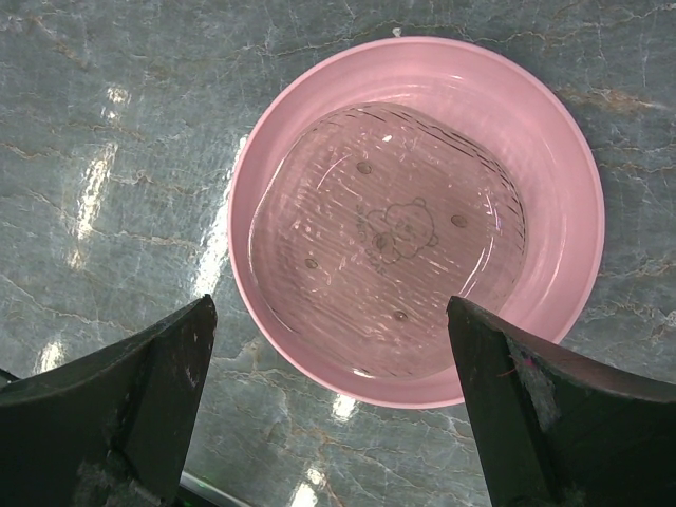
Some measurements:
The pink plate at x=458, y=83: how far in front of the fingers, along the direction the hand points in meters? -> 0.131
By how much, and which way, is the pink plate at x=458, y=83 off to the side of the gripper in meters? Positive means left. -> -0.069
